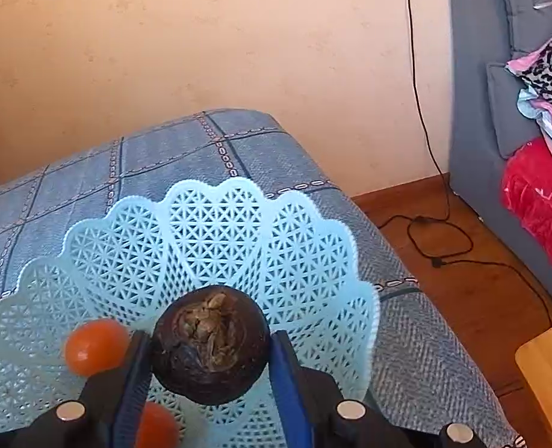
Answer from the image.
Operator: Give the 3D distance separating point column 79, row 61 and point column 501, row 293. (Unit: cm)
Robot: Roughly 148.6 cm
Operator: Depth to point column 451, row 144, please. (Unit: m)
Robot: Roughly 1.382 m
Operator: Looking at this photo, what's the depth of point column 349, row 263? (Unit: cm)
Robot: Roughly 16.8 cm
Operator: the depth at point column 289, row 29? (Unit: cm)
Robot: Roughly 100.7 cm
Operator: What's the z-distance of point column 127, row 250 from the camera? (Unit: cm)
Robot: Roughly 23.7 cm
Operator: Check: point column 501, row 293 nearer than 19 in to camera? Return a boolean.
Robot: False
